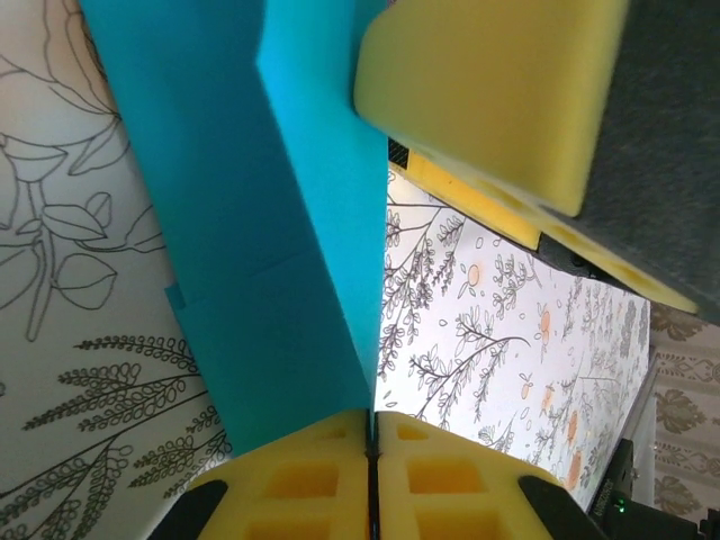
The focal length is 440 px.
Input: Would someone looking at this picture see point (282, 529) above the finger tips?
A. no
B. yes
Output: A.
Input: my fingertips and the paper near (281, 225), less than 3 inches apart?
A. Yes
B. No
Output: A.
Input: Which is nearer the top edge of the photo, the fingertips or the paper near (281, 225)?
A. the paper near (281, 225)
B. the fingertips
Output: A.
